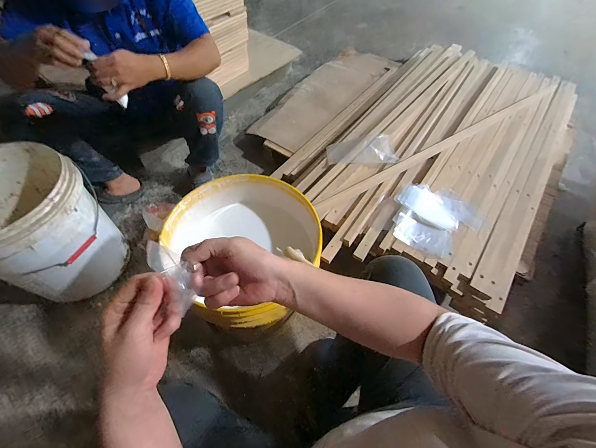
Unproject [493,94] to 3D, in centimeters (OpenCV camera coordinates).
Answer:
(76.0, -50.2, 109.7)

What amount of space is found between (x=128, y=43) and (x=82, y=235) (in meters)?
0.530

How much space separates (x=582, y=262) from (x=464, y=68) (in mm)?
857

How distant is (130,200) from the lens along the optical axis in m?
1.052

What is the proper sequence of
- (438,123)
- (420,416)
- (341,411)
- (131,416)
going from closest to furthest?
(131,416), (420,416), (341,411), (438,123)

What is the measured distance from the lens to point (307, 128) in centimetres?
120.8

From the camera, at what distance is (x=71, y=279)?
74.7cm

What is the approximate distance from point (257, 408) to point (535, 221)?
98.6cm

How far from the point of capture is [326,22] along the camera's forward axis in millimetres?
1874

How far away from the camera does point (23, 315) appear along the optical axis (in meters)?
0.805

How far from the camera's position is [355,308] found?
12.79 inches

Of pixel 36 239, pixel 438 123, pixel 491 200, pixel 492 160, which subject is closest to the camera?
pixel 36 239

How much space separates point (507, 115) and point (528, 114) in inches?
2.77

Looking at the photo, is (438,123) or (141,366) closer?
(141,366)

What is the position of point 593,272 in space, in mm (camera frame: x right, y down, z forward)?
(863, 141, 825)

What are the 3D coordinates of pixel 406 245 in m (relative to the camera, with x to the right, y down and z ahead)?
(0.284, 0.056, 0.737)

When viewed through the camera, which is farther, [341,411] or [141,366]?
[341,411]

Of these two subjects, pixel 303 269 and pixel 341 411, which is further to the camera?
pixel 341 411

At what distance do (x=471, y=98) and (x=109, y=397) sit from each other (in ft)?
4.410

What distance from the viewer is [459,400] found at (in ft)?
0.903

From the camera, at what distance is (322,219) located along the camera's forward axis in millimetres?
795

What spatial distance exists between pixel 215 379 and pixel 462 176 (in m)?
0.936

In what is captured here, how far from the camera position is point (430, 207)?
2.599 feet
